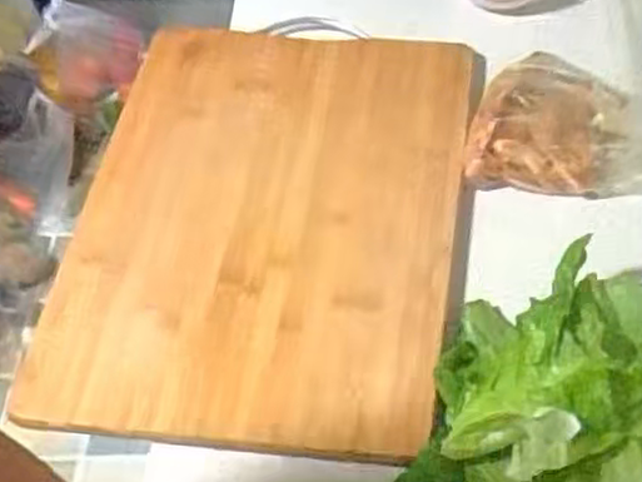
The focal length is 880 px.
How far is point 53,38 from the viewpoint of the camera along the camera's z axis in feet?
6.042

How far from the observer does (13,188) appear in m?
1.771

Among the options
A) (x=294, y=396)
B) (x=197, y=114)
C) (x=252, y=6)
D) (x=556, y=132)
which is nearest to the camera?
(x=294, y=396)

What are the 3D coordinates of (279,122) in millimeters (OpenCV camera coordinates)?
(-34, -101, 767)

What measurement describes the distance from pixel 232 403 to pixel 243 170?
20.9 cm

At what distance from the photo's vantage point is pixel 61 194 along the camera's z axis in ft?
5.932

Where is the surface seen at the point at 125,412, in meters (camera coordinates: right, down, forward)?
(-0.133, 0.119, 0.629)

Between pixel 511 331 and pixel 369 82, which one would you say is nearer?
pixel 511 331

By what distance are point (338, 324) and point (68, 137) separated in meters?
1.233

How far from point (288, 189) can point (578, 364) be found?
280mm

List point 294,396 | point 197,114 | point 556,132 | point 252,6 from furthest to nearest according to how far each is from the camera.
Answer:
1. point 252,6
2. point 197,114
3. point 556,132
4. point 294,396

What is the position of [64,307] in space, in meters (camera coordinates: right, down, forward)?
(-0.188, 0.050, 0.682)

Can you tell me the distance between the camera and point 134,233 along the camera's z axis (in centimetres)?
72.1

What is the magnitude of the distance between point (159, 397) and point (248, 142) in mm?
237

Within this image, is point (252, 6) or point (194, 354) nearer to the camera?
point (194, 354)

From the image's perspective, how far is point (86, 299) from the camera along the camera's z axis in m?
0.683

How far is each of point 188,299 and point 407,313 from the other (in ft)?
0.538

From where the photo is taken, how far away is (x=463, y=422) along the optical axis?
0.561 metres

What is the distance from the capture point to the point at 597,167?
0.676m

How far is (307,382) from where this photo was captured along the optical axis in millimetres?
620

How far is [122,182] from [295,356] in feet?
0.741

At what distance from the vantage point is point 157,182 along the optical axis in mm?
746

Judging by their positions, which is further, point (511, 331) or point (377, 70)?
point (377, 70)
